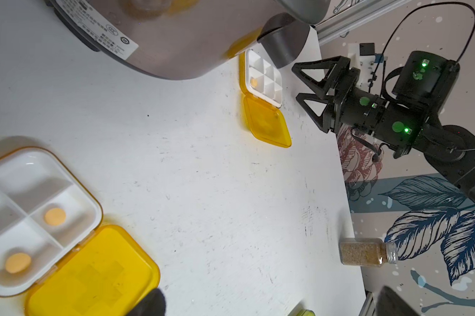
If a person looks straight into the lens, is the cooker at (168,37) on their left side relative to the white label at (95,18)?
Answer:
Yes
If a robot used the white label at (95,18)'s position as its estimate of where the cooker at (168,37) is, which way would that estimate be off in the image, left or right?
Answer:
Left
